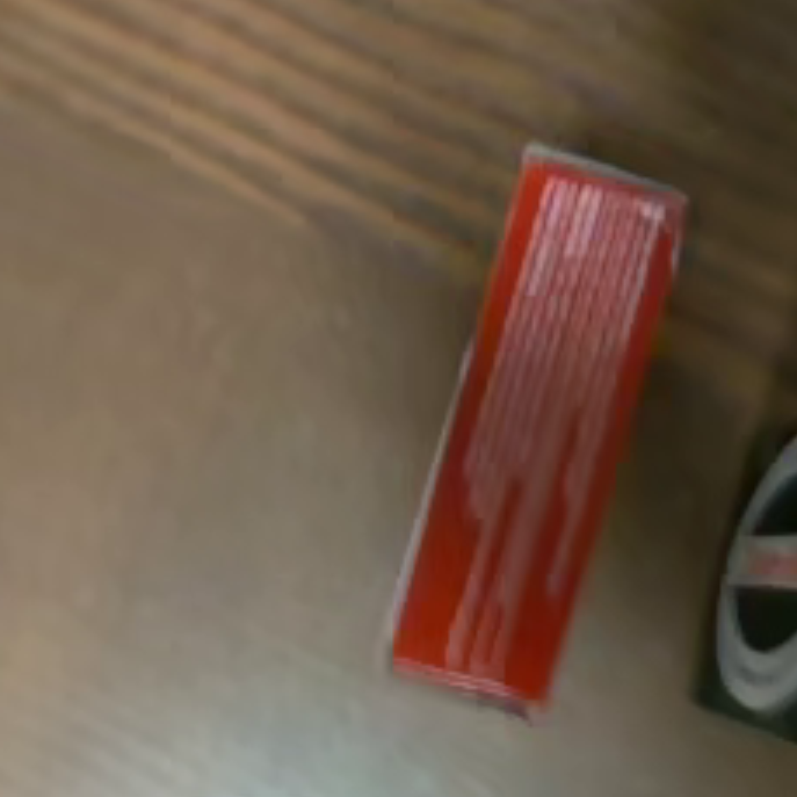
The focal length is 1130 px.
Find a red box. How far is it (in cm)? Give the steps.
Pixel: (589, 238)
Edge pixels: (459, 686), (614, 169)
Size in the image = sqrt((614 - 459)^2 + (686 - 169)^2) = 540 px
Actual size: about 8.6 cm
Depth = focal length * actual size / size in the image = 1130 * 8.6 / 540 = 18.0 cm
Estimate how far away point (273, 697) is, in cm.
25.1
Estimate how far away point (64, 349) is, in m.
0.26
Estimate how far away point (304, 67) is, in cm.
25.8
